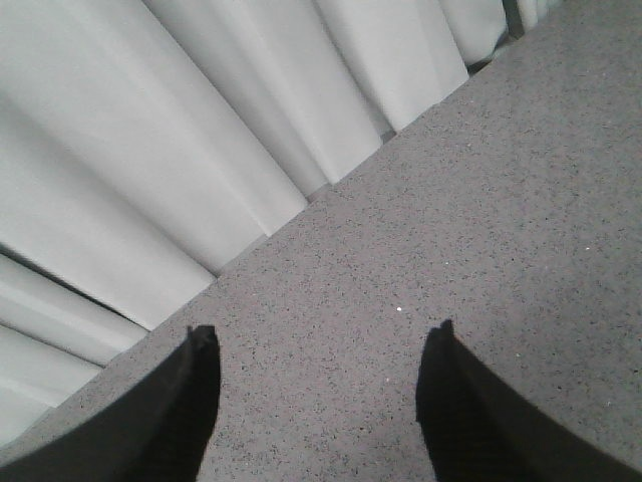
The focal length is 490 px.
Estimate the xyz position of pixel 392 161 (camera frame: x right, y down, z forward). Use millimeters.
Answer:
(93, -78, 648)

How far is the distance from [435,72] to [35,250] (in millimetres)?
503

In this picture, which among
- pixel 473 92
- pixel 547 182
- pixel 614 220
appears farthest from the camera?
pixel 473 92

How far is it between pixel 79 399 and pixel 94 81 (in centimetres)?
39.3

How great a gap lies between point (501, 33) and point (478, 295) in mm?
420

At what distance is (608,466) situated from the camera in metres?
0.066

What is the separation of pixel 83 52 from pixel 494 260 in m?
0.441

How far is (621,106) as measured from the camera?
0.564 meters

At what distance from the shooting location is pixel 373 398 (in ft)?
1.589

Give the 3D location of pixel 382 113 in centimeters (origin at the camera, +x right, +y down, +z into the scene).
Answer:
(8.2, -14.4, 66.8)

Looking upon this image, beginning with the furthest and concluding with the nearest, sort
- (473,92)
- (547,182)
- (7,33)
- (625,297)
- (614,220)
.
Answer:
(473,92), (547,182), (614,220), (625,297), (7,33)

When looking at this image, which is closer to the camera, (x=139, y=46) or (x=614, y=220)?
(x=139, y=46)

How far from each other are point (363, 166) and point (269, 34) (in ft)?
0.766

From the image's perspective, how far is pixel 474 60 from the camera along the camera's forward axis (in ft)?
2.374

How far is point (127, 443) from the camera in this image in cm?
6.8

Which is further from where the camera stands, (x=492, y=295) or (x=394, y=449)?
(x=492, y=295)

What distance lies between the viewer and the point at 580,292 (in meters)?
0.467

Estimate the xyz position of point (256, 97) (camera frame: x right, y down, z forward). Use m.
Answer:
(-0.074, -0.138, 0.555)

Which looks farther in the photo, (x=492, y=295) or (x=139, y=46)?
(x=492, y=295)

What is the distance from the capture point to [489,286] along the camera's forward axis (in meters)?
0.504

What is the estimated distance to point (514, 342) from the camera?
1.523 feet

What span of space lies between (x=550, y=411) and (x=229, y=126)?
0.406 metres

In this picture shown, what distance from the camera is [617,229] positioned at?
48.8 centimetres
